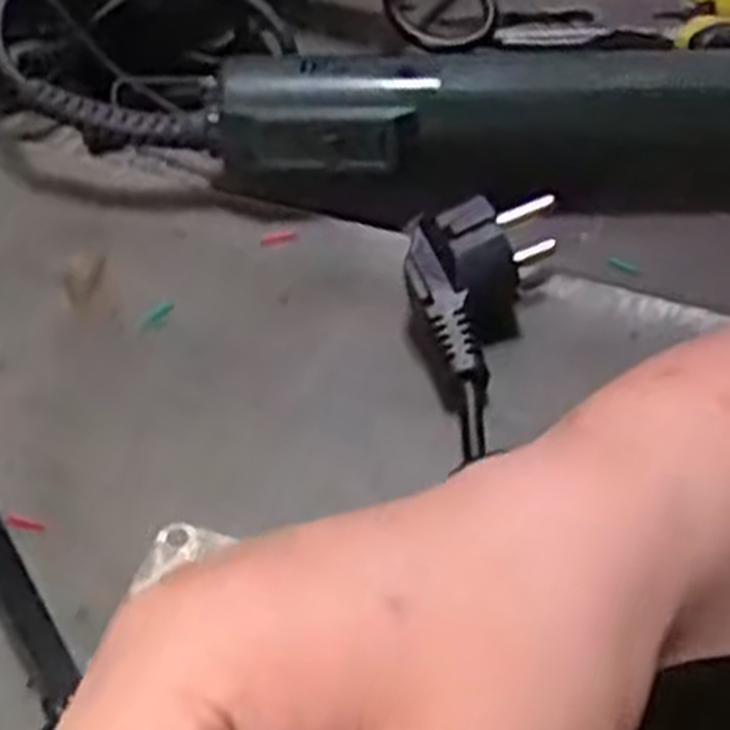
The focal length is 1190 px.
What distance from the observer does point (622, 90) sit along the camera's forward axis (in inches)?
15.18

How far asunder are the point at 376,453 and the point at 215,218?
0.391 ft

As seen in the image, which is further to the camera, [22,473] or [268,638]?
[22,473]

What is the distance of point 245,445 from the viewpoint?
1.066 feet

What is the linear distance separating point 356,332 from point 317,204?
0.194 feet

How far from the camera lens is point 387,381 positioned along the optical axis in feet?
1.138

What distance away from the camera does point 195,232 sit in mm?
400

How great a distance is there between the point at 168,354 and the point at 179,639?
0.685 ft

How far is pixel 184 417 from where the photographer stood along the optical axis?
337mm

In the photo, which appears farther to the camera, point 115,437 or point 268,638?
point 115,437

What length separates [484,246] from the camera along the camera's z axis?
34.3 centimetres

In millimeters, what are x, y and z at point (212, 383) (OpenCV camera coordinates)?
(-44, 5, 347)

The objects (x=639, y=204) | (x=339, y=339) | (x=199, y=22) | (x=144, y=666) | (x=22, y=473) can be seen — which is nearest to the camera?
(x=144, y=666)

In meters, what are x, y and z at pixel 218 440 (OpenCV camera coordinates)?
(-0.040, 0.021, 0.328)

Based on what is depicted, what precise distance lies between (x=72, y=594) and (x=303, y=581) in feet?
0.489

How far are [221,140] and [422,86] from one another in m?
0.067

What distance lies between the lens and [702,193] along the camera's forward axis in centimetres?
39.9

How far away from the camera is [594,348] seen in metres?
0.350

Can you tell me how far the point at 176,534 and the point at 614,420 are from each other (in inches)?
5.48

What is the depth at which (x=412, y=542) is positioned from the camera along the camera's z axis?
6.73 inches

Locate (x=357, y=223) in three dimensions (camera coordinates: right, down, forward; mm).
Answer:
(-2, -45, 392)

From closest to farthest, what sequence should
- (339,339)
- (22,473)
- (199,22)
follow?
(22,473) → (339,339) → (199,22)
